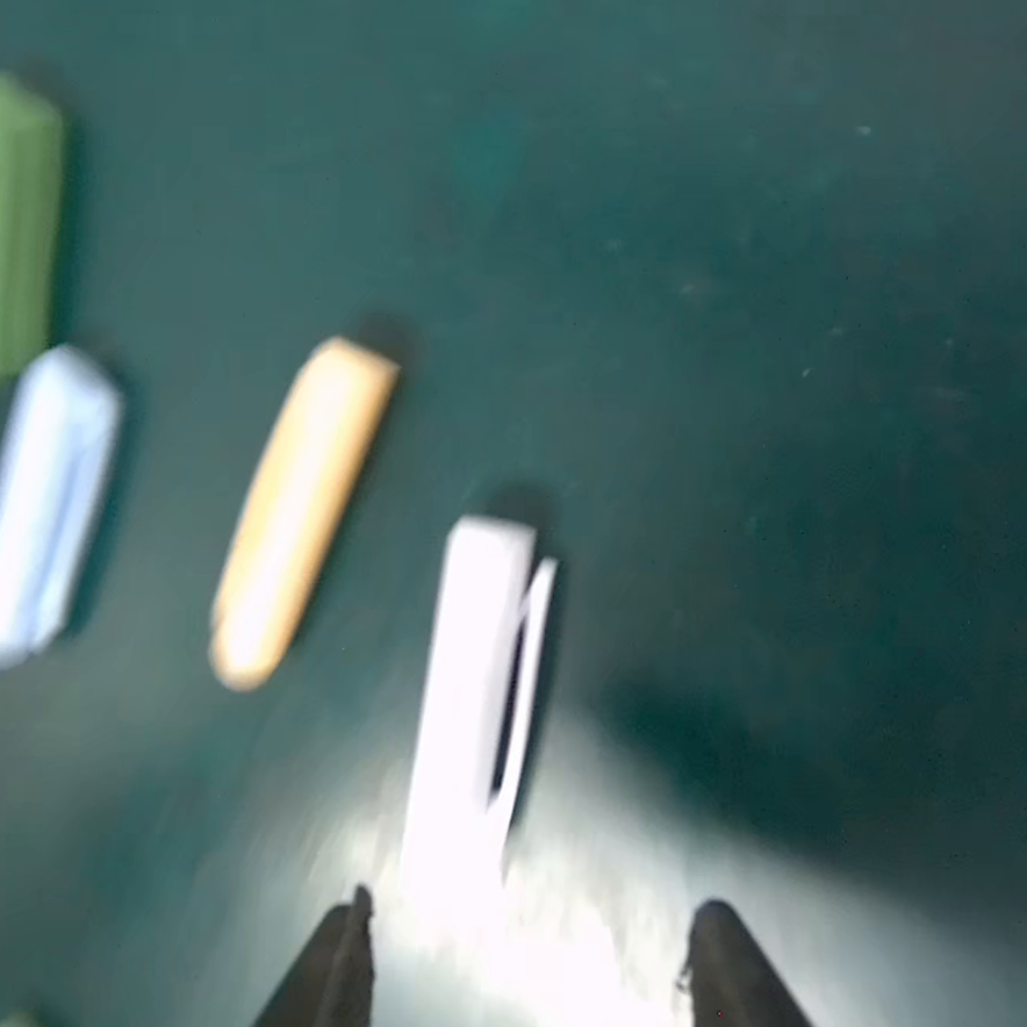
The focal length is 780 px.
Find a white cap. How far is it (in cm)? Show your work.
Location: (479, 698)
Edges: (445, 908), (509, 521)
Size in the image = sqrt((509 - 445)^2 + (908 - 521)^2) = 392 px
Actual size: about 6.8 cm
Depth = focal length * actual size / size in the image = 780 * 6.8 / 392 = 13.5 cm
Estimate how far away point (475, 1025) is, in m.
0.139
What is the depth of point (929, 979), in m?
0.116
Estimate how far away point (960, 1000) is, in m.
0.115
